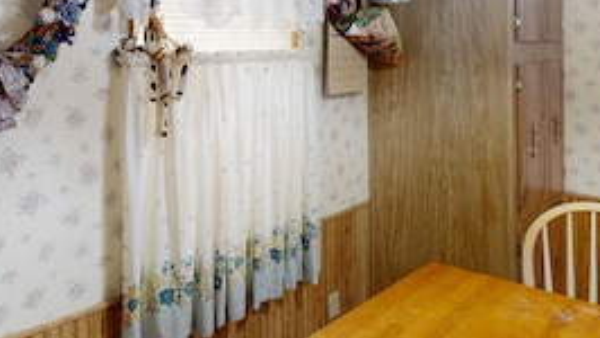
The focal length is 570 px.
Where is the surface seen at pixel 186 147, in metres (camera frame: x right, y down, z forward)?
(-0.40, -0.08, 1.93)

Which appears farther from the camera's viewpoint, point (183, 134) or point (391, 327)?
point (183, 134)

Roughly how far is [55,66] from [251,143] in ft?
2.77

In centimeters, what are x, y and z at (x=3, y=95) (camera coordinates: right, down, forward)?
(-73, -18, 131)

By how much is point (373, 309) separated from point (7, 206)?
3.49 ft

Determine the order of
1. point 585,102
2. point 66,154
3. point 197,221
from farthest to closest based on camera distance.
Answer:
point 585,102, point 197,221, point 66,154

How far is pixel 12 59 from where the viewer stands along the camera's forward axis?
1.36m

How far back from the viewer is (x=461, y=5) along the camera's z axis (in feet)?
8.71

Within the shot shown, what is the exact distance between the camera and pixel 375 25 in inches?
102

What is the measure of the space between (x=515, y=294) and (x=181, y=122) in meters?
1.18

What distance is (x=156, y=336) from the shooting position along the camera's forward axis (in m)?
1.87

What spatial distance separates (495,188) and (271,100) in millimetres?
1095

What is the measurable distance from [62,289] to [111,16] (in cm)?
85

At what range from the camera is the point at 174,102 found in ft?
6.21

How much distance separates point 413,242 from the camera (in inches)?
116

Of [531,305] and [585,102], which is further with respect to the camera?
[585,102]

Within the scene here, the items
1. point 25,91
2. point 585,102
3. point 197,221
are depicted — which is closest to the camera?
point 25,91

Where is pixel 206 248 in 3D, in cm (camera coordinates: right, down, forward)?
(-35, 28, 203)

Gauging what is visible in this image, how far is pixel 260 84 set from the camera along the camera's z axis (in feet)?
7.37

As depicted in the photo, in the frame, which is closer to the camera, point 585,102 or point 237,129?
point 237,129

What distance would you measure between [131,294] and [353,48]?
1.59 m

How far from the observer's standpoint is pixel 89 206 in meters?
1.72

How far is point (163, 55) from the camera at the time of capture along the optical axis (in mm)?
1813
